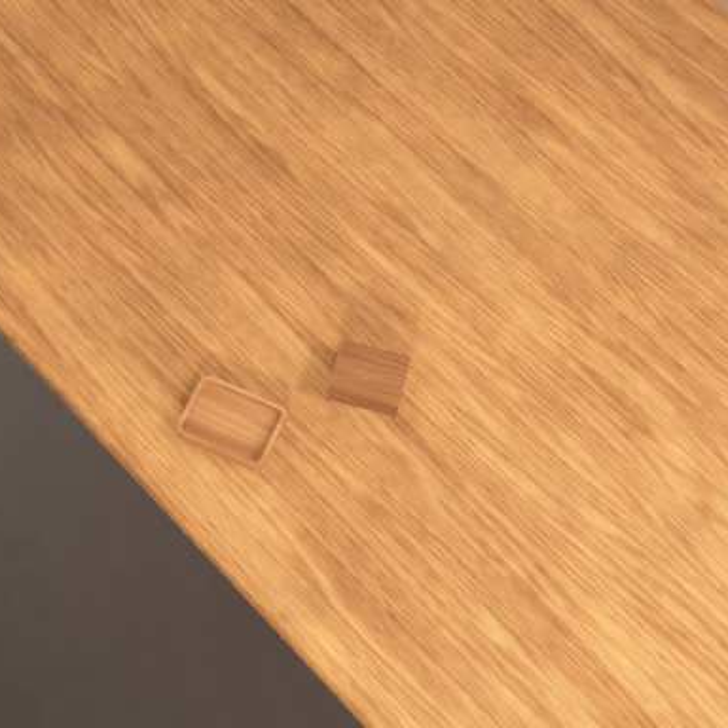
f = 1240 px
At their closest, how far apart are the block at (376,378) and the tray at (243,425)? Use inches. 1.4 in
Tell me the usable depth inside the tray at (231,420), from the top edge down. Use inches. 0.3 in
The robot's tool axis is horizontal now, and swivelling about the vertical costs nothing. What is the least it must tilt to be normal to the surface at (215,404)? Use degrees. 90°
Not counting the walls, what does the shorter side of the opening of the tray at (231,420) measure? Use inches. 1.8 in
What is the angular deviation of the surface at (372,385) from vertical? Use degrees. 90°
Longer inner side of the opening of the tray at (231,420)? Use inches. 2.6 in
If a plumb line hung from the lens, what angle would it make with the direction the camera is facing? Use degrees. 24°
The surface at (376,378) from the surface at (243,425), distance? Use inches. 4.3 in
